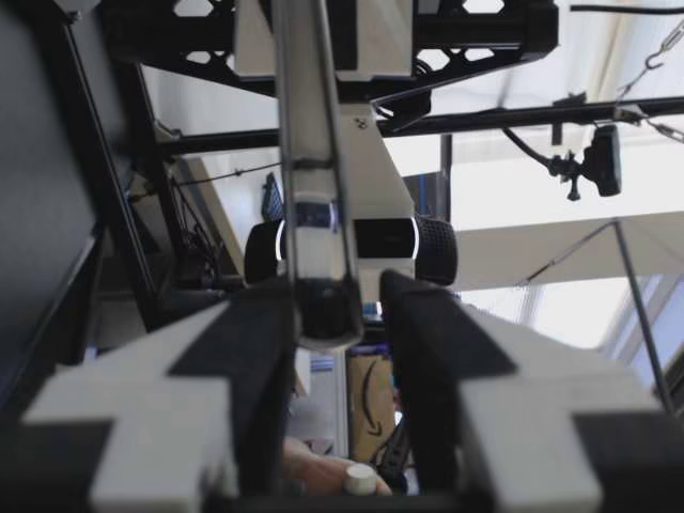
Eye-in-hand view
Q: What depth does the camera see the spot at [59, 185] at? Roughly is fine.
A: 646 millimeters
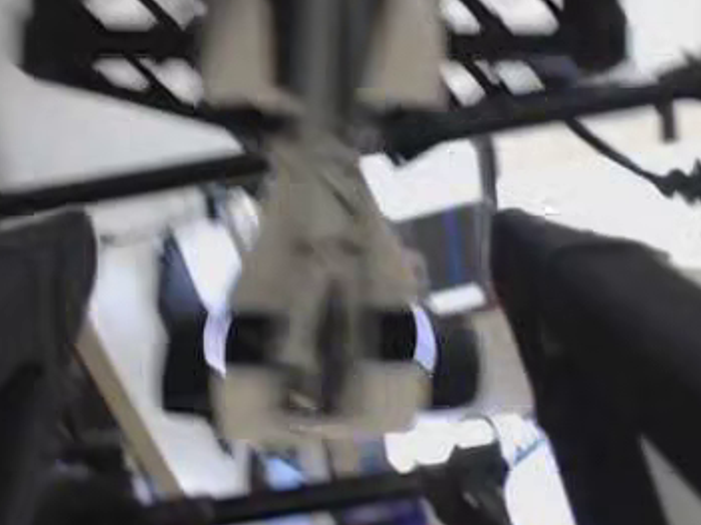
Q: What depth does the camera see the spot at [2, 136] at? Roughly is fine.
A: 1090 millimeters
